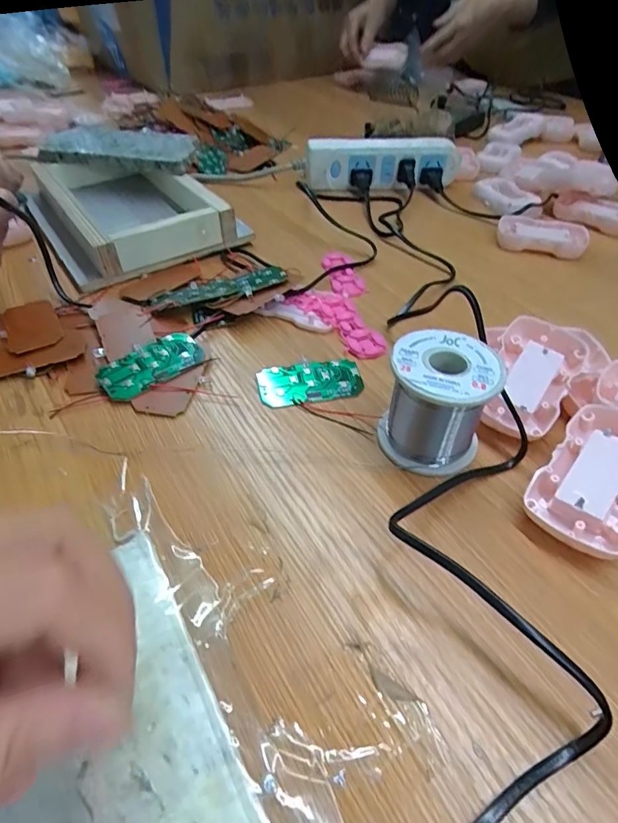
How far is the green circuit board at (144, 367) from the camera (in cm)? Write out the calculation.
Edge pixels: (102, 391), (197, 341)
True size ≈ 7.8 cm
Size in pixels = √((197 − 102)² + (391 − 341)²) = 107 px
Focal length ≈ 480 px
Depth = focal length × true size ÷ size in pixels = 480 × 7.8 ÷ 107 = 35.0 cm
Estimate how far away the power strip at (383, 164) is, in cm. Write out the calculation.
Edge pixels: (304, 164), (460, 164)
True size ≈ 19.5 cm
Size in pixels = 460 − 304 = 156 px
Depth = focal length × true size ÷ size in pixels = 480 × 19.5 ÷ 156 = 60.0 cm
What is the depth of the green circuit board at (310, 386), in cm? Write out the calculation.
Edge pixels: (257, 390), (361, 376)
True size ≈ 7.5 cm
Size in pixels = √((361 − 257)² + (390 − 376)²) = 105 px
Depth = focal length × true size ÷ size in pixels = 480 × 7.5 ÷ 105 = 34.3 cm
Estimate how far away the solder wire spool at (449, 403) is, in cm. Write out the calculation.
Edge pixels: (441, 329), (441, 477)
True size ≈ 8.9 cm
Size in pixels = 477 − 329 = 148 px
Depth = focal length × true size ÷ size in pixels = 480 × 8.9 ÷ 148 = 28.9 cm
